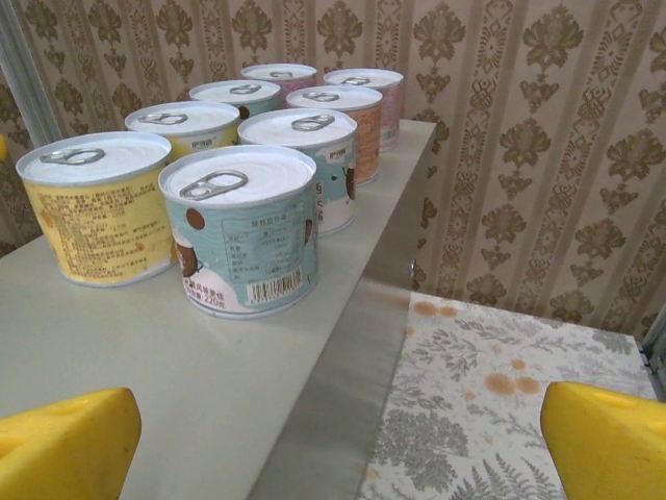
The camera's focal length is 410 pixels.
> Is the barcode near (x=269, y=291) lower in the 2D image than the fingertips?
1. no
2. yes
1
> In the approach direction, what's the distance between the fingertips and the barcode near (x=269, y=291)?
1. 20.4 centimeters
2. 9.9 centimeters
2
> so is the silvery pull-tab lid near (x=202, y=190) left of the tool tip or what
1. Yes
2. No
1
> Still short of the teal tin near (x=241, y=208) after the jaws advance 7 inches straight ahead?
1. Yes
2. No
2
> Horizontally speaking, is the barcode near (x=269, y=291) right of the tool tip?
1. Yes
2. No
2
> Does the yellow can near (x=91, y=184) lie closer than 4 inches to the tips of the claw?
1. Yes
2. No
2
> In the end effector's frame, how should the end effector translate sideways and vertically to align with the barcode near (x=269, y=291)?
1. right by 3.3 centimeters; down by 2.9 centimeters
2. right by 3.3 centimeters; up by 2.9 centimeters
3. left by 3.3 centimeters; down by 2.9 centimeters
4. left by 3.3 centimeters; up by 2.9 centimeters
3
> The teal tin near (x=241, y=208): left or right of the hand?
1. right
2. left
2
